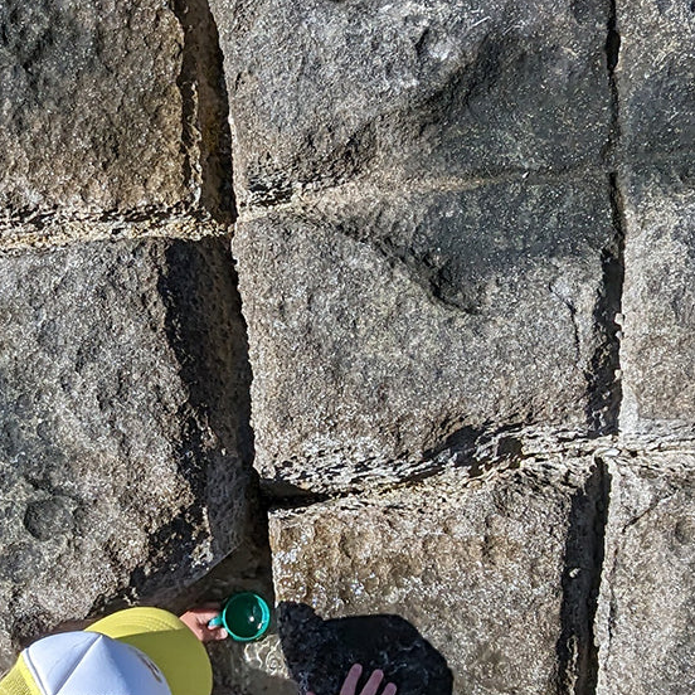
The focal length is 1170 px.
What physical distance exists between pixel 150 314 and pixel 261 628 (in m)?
0.53

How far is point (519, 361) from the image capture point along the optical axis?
60.7 inches

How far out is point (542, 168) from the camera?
1576 millimetres

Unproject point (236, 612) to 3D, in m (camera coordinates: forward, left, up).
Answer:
(1.73, 0.17, -0.40)

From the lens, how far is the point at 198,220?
1616 mm

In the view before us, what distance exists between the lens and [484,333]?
1.54 metres

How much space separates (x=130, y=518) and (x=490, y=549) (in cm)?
48

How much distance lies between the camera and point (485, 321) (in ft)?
5.07

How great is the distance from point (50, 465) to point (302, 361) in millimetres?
359

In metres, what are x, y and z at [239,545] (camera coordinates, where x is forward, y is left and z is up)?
(1.68, 0.16, -0.29)

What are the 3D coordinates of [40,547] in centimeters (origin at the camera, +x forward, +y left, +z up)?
(150, 40, -26)

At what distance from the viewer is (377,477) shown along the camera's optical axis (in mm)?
1607

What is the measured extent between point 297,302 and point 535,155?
14.2 inches

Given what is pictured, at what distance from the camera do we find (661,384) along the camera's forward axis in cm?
154

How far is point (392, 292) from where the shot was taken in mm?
1554

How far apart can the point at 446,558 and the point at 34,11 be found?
921mm

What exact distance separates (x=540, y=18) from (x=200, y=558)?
0.83m

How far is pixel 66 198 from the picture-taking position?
5.21ft
